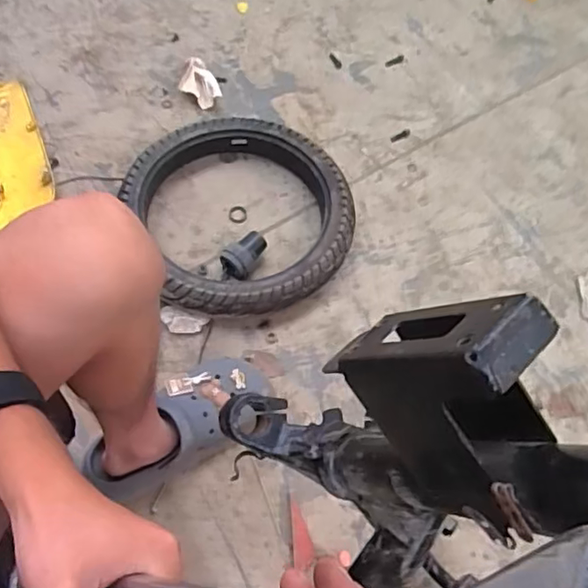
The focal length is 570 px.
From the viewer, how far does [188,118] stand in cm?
100.7

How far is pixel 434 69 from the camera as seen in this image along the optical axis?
113.6 cm

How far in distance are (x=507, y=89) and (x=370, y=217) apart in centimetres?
41.1

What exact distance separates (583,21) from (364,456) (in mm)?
1183

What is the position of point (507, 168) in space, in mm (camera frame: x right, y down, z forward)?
(364, -216, 1068)

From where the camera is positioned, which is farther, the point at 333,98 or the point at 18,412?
the point at 333,98

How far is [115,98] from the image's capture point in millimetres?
1013

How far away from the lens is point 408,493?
34.3 centimetres

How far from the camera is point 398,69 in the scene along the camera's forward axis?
1116mm

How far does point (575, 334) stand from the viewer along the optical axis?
35.99 inches

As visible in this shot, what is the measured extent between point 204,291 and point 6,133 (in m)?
0.476

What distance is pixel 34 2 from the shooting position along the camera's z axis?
1.075 m

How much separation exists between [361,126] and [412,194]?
0.518 ft

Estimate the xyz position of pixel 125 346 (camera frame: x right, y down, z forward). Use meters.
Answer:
(-0.141, 0.044, 0.458)

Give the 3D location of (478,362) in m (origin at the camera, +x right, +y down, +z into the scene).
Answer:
(0.068, 0.027, 0.228)

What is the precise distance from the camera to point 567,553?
16.2 centimetres

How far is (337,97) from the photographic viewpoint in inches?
42.40

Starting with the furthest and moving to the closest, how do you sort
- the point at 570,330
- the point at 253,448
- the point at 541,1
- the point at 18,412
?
the point at 541,1
the point at 570,330
the point at 253,448
the point at 18,412

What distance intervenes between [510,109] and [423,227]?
1.028 feet

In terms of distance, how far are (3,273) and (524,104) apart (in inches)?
40.81

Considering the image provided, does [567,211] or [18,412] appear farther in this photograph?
[567,211]

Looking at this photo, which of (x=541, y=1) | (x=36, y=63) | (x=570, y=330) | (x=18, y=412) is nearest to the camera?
(x=18, y=412)
